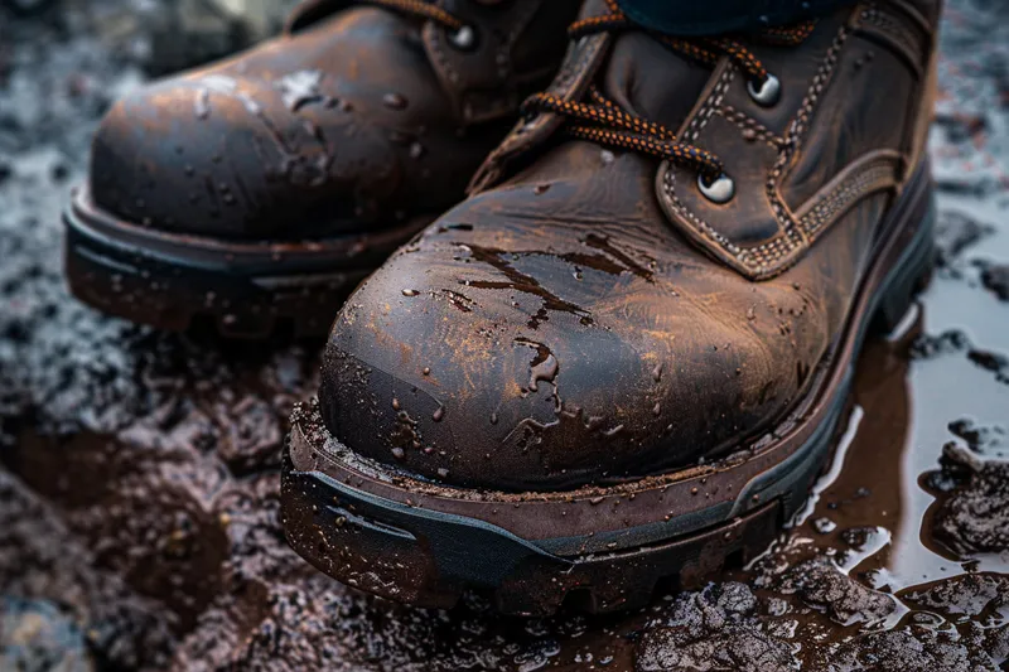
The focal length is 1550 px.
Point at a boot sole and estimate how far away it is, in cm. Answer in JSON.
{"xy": [589, 520], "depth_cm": 34.8}
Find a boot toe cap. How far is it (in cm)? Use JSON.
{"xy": [540, 368], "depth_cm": 34.5}
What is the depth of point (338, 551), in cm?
35.0
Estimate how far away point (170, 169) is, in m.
0.46
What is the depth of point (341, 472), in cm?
34.7
